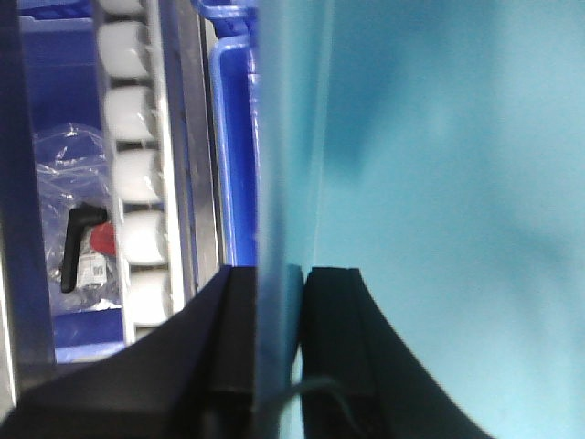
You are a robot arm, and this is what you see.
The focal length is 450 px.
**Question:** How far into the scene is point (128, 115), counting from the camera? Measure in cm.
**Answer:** 25.5 centimeters

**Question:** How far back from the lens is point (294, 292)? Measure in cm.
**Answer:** 10.1 centimeters

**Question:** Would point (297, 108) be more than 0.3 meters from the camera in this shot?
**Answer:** no

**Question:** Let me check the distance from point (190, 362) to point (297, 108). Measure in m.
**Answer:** 0.112 meters

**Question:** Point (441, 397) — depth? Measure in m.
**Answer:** 0.071 meters

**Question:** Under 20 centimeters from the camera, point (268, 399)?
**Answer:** yes

